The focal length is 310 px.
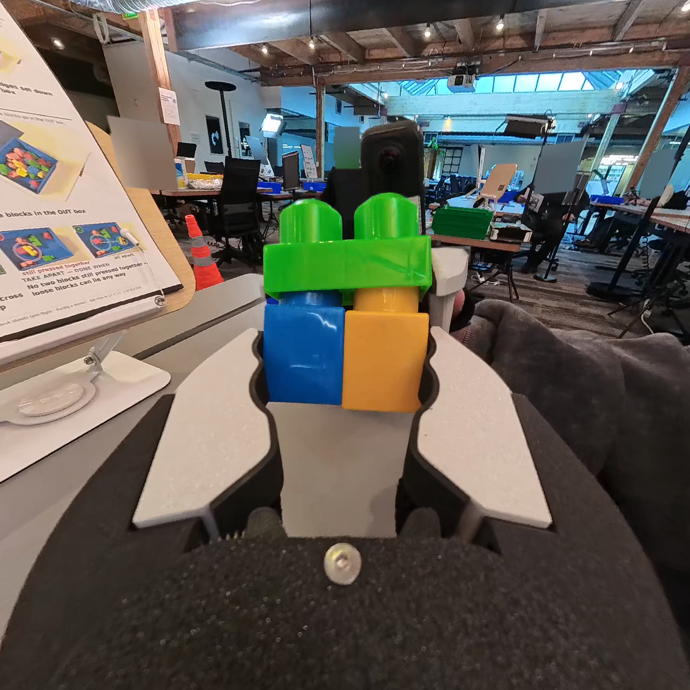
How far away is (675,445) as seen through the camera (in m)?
0.268

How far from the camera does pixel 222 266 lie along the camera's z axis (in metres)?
3.277

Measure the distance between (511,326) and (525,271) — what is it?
423.7 cm

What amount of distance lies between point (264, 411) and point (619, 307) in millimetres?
3927

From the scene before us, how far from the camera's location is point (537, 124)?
6.901 ft

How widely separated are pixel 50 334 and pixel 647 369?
55.5 cm

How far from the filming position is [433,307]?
0.155 meters

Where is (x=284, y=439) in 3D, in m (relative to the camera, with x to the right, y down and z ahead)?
(-0.071, 0.111, 0.356)

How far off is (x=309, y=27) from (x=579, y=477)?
539.5 centimetres

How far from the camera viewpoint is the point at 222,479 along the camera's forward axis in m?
0.065

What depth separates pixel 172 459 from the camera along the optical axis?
7.0 cm

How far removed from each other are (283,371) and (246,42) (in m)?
5.928

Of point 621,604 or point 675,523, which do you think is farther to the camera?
point 675,523

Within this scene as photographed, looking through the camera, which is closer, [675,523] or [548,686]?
[548,686]

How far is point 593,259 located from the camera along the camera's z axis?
14.878 ft

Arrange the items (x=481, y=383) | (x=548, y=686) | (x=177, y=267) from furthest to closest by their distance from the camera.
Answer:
(x=177, y=267) > (x=481, y=383) > (x=548, y=686)

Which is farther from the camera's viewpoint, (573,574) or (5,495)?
(5,495)

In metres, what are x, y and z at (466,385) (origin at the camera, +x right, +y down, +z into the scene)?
(0.036, 0.012, 0.092)

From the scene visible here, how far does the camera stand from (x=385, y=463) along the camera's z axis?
1.099 ft

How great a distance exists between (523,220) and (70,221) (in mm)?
2710

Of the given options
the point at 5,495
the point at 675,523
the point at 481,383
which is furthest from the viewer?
the point at 5,495

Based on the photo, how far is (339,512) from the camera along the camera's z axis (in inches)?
11.09

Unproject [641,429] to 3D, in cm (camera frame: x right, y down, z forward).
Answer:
(27.6, 7.9, 28.2)
